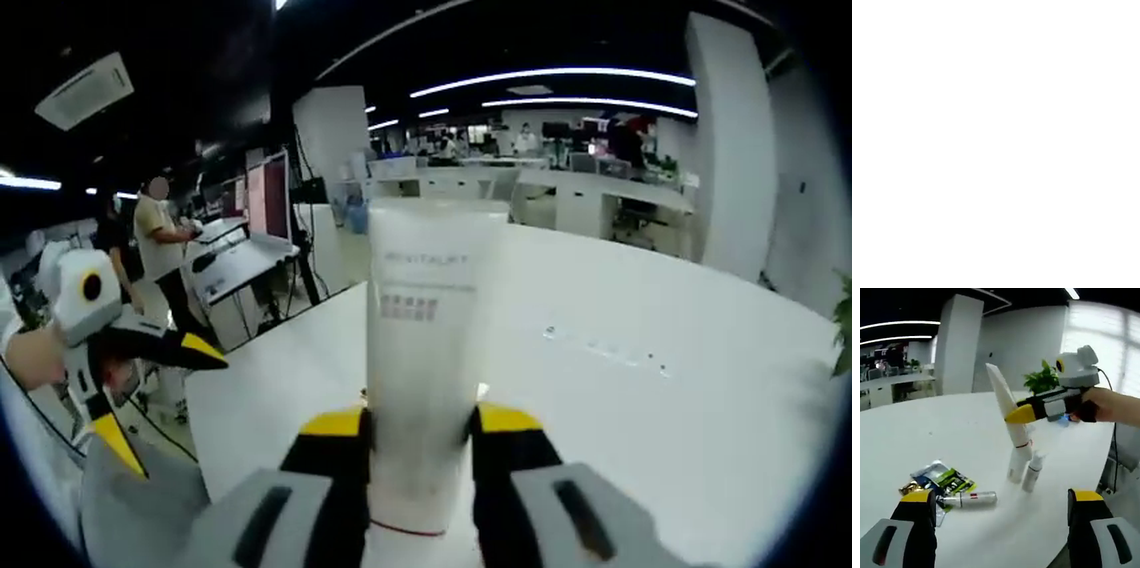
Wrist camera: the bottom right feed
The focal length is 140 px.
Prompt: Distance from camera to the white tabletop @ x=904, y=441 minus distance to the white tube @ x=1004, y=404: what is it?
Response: about 22.8 centimetres

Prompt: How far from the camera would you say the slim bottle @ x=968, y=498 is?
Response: about 27.7 centimetres

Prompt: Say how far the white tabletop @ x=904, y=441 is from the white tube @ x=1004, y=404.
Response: about 45.5 centimetres

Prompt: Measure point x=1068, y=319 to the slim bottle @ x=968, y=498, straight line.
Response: about 277.2 centimetres

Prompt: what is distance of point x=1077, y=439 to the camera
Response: about 68.8 centimetres

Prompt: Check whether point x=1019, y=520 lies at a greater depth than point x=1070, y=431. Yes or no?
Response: no

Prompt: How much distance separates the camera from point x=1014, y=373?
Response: about 276.7 centimetres

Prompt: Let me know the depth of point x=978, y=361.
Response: about 334.3 centimetres

